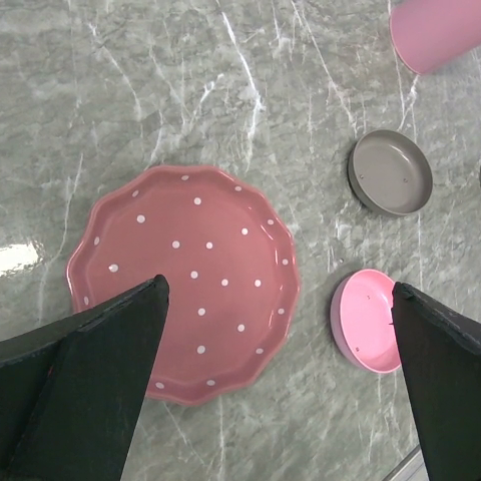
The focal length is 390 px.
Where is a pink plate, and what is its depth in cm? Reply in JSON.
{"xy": [189, 224], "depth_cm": 33.9}
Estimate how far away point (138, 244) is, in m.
0.313
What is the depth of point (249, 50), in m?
0.404
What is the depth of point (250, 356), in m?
0.355
